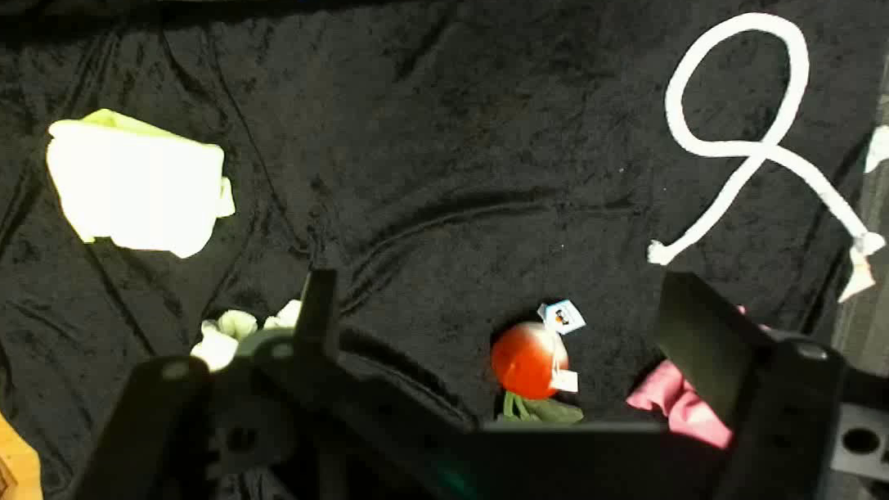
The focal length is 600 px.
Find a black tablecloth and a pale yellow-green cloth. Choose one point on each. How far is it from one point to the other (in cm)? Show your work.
Black tablecloth: at (475, 115), depth: about 58.5 cm
Pale yellow-green cloth: at (136, 185), depth: about 55.4 cm
Offset in the image plane: about 32.4 cm
Depth offset = 58.5 - 55.4 = 3.1 cm
Total distance = sqrt(offset in the image plane^2 + depth offset^2) = sqrt(32.4^2 + 3.1^2) = 32.5 cm
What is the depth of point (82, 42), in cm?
54.0
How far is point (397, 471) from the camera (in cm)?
8.0
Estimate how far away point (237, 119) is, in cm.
57.2
